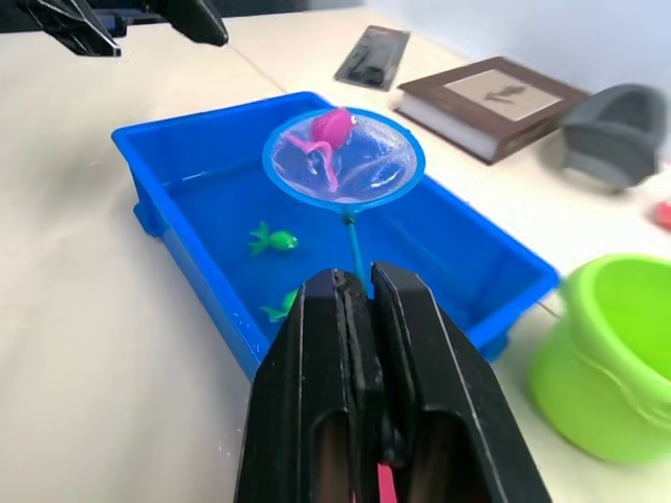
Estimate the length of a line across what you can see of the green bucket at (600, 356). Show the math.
True span ~ 11.3 cm
Endpoints: (600, 259), (600, 457)
Span in pixels = 457 - 259 = 198 px
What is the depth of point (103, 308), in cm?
27.8
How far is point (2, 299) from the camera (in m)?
0.28
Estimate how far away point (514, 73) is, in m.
0.61
